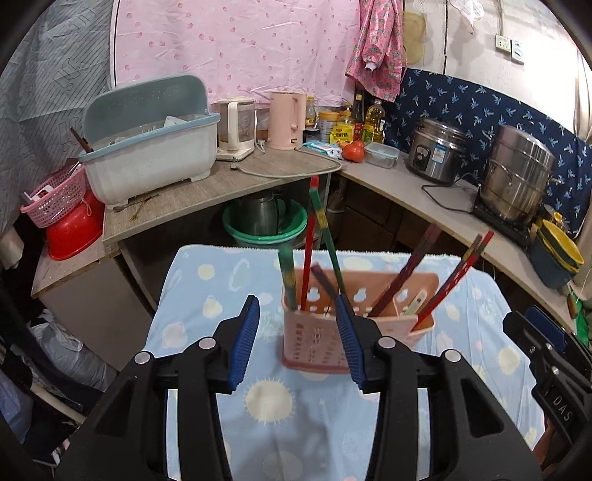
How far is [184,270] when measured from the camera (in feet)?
1.319

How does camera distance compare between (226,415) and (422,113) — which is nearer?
(226,415)

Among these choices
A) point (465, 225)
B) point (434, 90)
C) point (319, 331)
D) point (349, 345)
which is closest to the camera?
point (349, 345)

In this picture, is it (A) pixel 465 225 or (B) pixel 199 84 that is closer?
(B) pixel 199 84

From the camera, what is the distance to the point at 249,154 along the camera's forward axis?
813 mm

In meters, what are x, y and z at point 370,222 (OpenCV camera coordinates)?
(0.320, -0.076, 0.943)

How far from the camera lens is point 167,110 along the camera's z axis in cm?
57.3

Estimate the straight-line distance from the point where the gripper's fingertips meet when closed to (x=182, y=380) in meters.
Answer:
0.084

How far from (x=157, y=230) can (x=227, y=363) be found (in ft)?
3.070

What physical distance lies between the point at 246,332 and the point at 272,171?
2.099ft

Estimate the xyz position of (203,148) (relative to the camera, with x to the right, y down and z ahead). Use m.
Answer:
(-0.252, -0.248, 0.546)

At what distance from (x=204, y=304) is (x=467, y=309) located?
50.7 cm

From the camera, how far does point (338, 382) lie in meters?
0.270

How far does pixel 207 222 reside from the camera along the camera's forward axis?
0.925m

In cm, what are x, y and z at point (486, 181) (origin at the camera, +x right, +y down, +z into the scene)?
(69.5, -21.4, 59.5)

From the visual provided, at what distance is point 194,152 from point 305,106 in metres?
0.467

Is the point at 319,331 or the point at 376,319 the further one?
the point at 319,331

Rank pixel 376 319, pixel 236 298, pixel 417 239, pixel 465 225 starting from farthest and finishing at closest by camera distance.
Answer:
pixel 417 239 > pixel 465 225 > pixel 236 298 > pixel 376 319

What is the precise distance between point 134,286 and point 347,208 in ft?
2.971

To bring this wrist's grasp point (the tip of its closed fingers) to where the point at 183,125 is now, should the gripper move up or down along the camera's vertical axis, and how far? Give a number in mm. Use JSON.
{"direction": "up", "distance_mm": 317}

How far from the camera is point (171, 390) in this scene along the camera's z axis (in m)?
0.229

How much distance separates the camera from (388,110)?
1.121m

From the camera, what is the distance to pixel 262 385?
26.2 cm

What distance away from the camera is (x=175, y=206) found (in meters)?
0.493

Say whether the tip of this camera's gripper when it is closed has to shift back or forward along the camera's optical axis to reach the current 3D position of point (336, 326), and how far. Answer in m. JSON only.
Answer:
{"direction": "forward", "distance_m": 0.075}

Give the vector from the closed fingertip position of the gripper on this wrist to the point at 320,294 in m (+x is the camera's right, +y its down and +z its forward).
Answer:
(0.029, 0.030, 0.138)

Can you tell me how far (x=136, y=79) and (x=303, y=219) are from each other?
840mm
